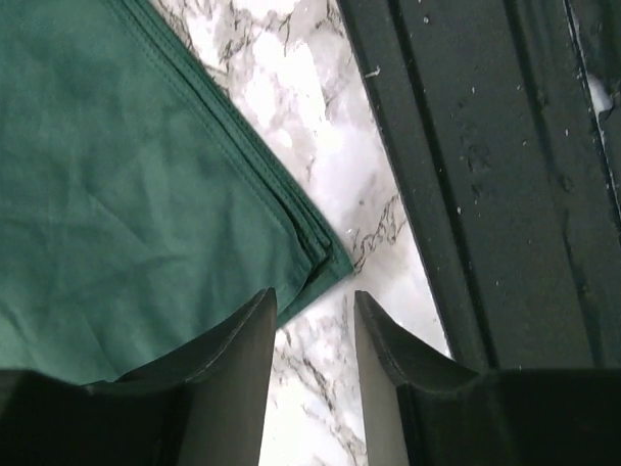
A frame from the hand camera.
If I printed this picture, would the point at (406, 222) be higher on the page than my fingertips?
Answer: Yes.
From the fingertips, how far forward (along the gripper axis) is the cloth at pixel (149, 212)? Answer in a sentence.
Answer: Counting only the direction the gripper points, the cloth at pixel (149, 212) is ahead of the jaw tips by 0.069 m.
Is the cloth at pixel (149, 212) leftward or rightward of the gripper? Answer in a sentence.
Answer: To bring the tool in line with the cloth at pixel (149, 212), nudge it left.
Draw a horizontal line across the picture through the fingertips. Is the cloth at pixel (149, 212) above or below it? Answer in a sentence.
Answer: The cloth at pixel (149, 212) appears above the fingertips in the picture.
